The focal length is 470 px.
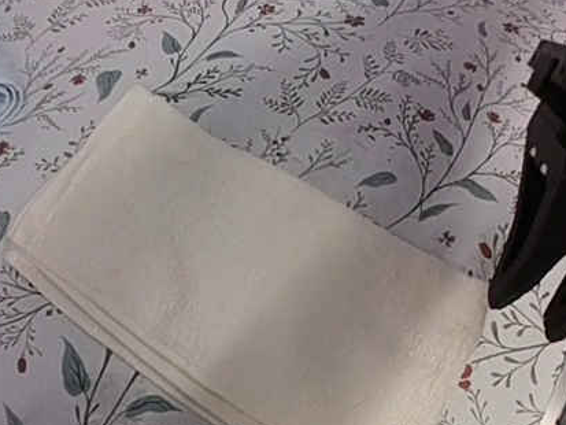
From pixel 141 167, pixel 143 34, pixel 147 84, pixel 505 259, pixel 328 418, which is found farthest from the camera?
pixel 143 34

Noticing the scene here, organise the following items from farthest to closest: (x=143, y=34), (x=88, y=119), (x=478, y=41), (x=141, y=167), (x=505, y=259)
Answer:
1. (x=478, y=41)
2. (x=143, y=34)
3. (x=88, y=119)
4. (x=141, y=167)
5. (x=505, y=259)

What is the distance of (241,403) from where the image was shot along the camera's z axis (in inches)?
8.21

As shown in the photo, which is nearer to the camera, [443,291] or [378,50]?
[443,291]

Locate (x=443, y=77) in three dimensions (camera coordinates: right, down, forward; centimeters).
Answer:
(12.6, -10.6, 34.2)

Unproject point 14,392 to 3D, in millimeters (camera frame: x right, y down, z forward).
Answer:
(-137, 92, 199)

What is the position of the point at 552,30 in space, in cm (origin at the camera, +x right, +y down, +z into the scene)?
(27.9, -18.8, 40.4)

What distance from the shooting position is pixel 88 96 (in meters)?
0.31

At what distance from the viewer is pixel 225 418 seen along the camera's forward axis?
20.4 centimetres

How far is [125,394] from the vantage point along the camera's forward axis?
0.678 feet

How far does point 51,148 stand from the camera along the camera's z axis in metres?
0.28

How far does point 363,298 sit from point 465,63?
0.752ft

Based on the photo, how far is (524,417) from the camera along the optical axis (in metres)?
0.21

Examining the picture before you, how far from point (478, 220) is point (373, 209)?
6.9 centimetres

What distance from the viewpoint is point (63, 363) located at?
211 millimetres

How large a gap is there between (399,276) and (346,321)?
0.135ft

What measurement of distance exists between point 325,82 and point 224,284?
16.8 centimetres

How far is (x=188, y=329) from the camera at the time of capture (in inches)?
8.91

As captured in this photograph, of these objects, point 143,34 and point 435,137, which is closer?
point 435,137

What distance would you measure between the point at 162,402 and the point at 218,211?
11.0 centimetres

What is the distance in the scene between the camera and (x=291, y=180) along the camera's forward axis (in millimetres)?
277

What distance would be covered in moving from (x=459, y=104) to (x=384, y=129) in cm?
7.1

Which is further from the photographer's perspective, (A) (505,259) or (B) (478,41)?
(B) (478,41)
